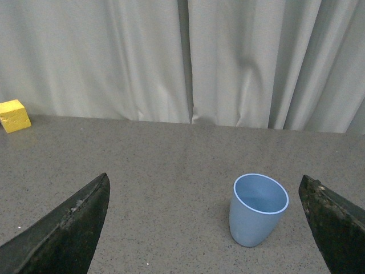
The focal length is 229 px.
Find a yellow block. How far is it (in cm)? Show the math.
Position in the image: (14, 116)
Endpoints: (9, 101), (18, 130)
Span in the image = √((18 − 9)² + (130 − 101)²) = 30 px
True span ≈ 8.2 cm
Distance = focal length × true span / span in the image = 229 × 8.2 / 30 = 62.6 cm
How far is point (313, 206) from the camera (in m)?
0.087
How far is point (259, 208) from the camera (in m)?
0.372
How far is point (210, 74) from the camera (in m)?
0.592
